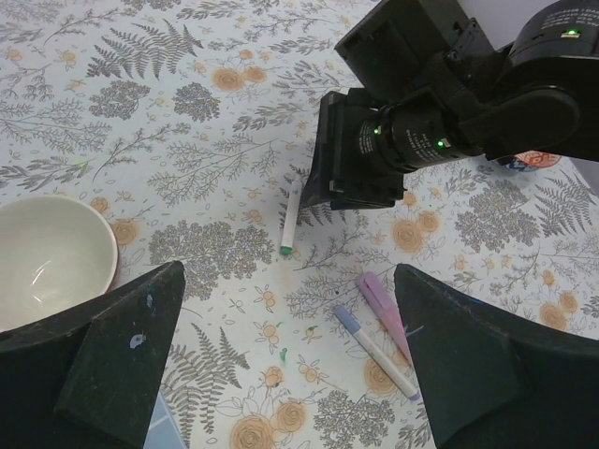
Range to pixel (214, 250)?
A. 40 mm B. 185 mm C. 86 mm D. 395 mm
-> D.
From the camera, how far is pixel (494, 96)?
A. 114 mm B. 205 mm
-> B.
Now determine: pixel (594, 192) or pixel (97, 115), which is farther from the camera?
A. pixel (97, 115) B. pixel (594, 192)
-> B.
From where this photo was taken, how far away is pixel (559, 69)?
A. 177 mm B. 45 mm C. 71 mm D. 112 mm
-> A.
